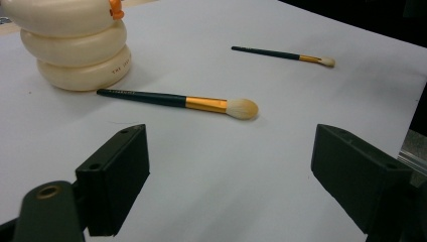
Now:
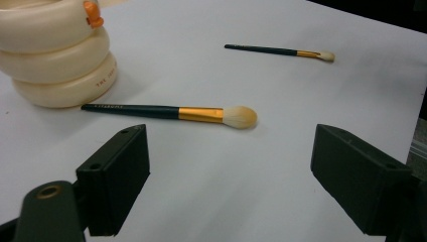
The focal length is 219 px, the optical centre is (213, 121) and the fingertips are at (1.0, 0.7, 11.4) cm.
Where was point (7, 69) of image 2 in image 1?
[35, 50]
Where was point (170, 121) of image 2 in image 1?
[177, 109]
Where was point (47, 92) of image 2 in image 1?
[68, 75]
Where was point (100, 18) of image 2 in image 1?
[121, 11]
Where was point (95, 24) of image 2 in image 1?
[116, 16]
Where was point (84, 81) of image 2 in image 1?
[101, 67]
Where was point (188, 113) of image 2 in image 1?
[195, 102]
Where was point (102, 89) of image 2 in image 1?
[117, 76]
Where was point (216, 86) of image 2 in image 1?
[221, 81]
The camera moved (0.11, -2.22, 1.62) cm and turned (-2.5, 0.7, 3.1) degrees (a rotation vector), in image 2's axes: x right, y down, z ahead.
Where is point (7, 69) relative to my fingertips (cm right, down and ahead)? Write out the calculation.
Match in image 1: (35, 50)
Lens distortion: small
With the camera's turn undone = (35, 50) rotated by (2.5, -0.7, -3.1) degrees = (24, 49)
Parallax in y = 49 - 69 = -20 px
Pixels from centre = 49 - 121 = -72 px
Depth = (focal length * move down - pixels from centre * move ahead) / parallax = (219 * (-2.22) - (-72) * 1.62) / (-20) = (-486.18 - (-116.64)) / (-20) = -369.54 / (-20) = 18.5 cm
Right of the camera ~ -17.6 cm
Down from the camera ~ -4.4 cm
From the fingertips = (right, down, depth) - fingertips = (-17.6, -4.4, 18.5) - (1.0, 0.7, 11.4) = (-18.6, -5.1, 7.1) cm
Would the fingertips close on that exact spot? no
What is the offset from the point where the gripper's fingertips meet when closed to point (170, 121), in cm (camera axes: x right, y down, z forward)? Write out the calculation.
Match in image 1: (177, 109)
Lens distortion: small
With the camera's turn undone = (177, 109) rotated by (2.5, -0.7, -3.1) degrees = (173, 101)
Parallax in y = 101 - 121 = -20 px
Pixels from centre = 101 - 121 = -20 px
Depth = (focal length * move down - pixels from centre * move ahead) / parallax = (219 * (-2.22) - (-20) * 1.62) / (-20) = (-486.18 - (-32.4)) / (-20) = -453.78 / (-20) = 22.7 cm
Right of the camera = (x - centre x) * depth / focal length = (170 - 213) * 22.7 / 219 = -4.5 cm
Down from the camera = (y - centre y) * depth / focal length = (121 - 121) * 22.7 / 219 = 0.0 cm
From the fingertips = (right, down, depth) - fingertips = (-4.5, 0.0, 22.7) - (1.0, 0.7, 11.4) = (-5.5, -0.7, 11.3) cm
Would the fingertips close on that exact spot? no
